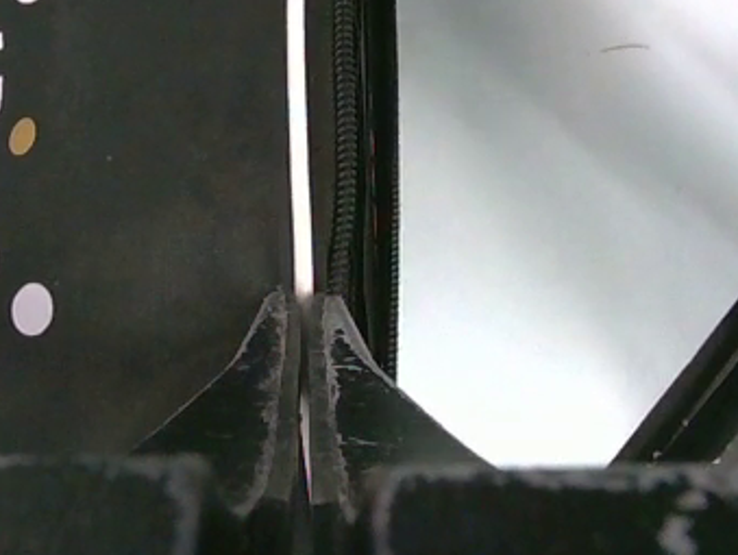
hey which is further back, pixel 473,88 or pixel 247,131
Reply in plain English. I'd go with pixel 473,88.
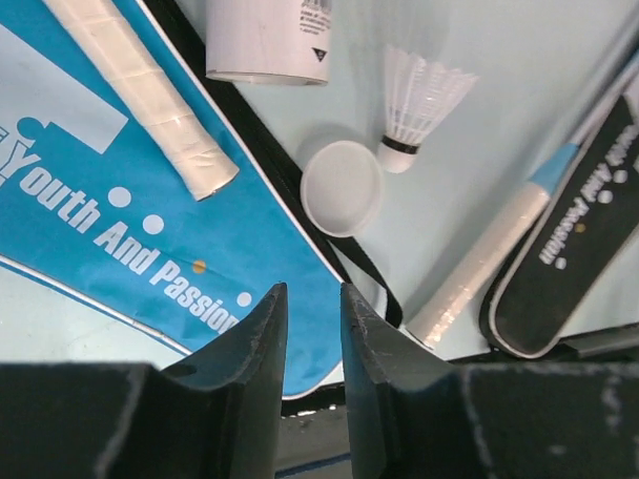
hey which is further back, pixel 394,180 or pixel 202,361
Reply in plain English. I'd go with pixel 394,180.
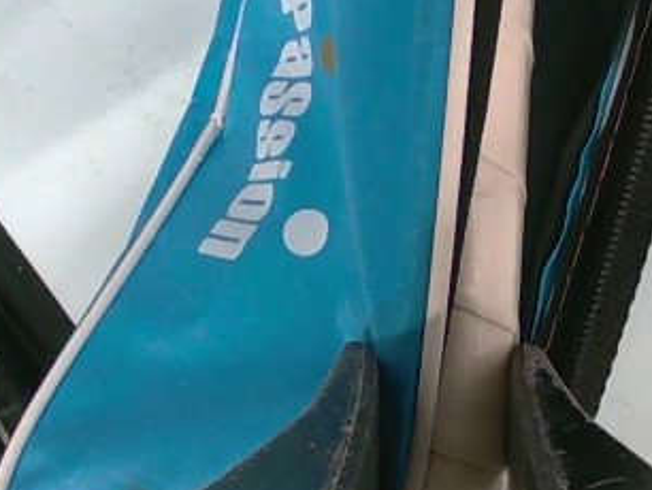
hey which is further back, pixel 444,260 or pixel 273,280
Reply in plain English. I'd go with pixel 273,280.
